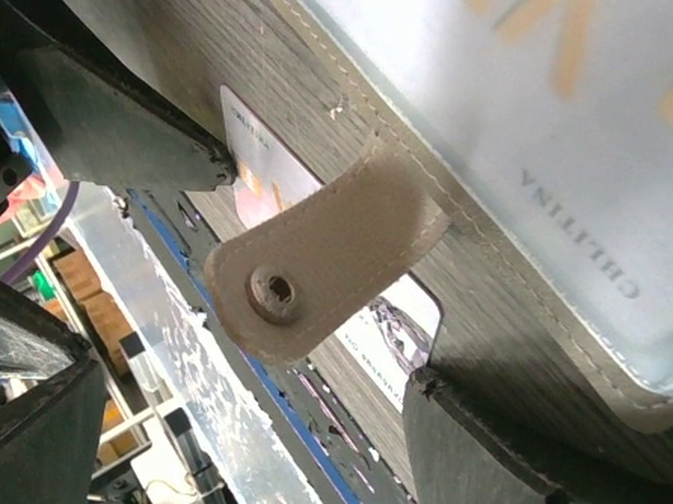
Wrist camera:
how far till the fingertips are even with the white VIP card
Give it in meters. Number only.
0.010
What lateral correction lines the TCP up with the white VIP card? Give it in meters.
0.032 to the right
